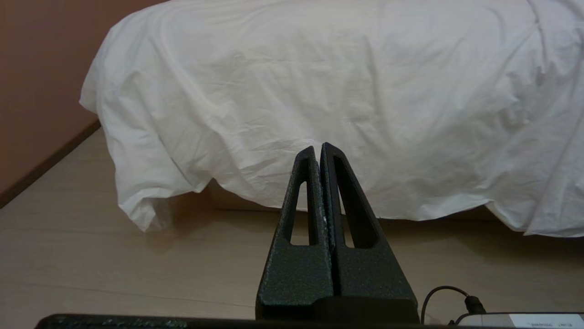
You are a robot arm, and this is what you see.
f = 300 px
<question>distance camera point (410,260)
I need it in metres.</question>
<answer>approximately 0.819 m</answer>
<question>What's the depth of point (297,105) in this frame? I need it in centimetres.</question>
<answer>approximately 61.9 cm</answer>
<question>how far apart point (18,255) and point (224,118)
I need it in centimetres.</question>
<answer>approximately 90.0 cm</answer>
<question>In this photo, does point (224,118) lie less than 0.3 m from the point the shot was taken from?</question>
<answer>no</answer>
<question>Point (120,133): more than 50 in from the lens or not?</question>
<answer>no</answer>
